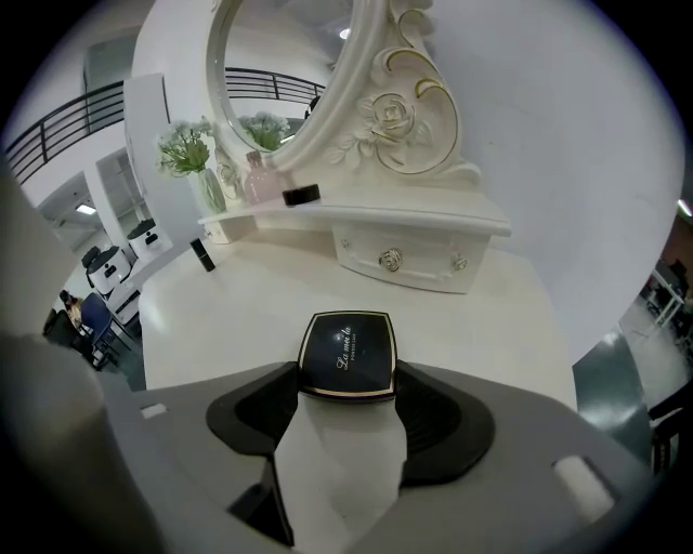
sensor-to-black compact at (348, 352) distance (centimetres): 10.2
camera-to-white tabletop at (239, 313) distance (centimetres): 19.9
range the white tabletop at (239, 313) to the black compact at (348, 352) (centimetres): 17.7
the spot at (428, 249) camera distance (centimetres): 14.9
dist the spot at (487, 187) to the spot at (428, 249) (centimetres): 16.8
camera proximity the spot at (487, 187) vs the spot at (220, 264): spot at (487, 187)
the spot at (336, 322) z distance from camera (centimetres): 11.2
